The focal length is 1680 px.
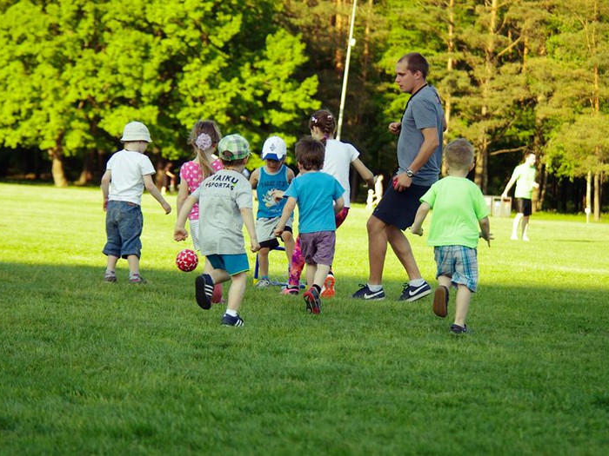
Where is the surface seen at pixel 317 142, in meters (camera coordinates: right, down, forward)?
(0.12, -0.79, 15.46)

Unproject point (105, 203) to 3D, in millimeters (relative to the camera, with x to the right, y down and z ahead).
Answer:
(-2136, -262, 18004)

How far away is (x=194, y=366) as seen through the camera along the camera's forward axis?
32.4 ft

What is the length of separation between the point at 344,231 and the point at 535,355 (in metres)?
28.1

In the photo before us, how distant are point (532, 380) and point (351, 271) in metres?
12.6

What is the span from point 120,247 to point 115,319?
5.10 m

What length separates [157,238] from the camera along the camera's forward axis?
3066cm

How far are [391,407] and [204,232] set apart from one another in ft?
17.7

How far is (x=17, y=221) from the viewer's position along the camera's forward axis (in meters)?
35.9

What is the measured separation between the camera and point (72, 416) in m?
7.80

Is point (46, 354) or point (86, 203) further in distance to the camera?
point (86, 203)

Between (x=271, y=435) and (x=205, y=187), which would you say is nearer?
(x=271, y=435)

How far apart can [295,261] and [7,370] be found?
736 cm

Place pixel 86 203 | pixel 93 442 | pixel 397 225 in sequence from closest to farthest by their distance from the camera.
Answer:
pixel 93 442 → pixel 397 225 → pixel 86 203

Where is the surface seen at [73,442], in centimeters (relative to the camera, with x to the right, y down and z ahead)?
(-98, 91, 713)

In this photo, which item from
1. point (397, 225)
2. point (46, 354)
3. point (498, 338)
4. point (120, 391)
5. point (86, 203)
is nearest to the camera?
point (120, 391)

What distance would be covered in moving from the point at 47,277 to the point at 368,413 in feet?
34.0

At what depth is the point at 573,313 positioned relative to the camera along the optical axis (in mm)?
15325

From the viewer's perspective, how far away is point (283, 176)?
17.7 meters

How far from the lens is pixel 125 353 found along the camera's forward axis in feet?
34.3

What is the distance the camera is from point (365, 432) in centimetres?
741

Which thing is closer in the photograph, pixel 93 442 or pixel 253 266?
pixel 93 442

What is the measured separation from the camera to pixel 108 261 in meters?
18.0
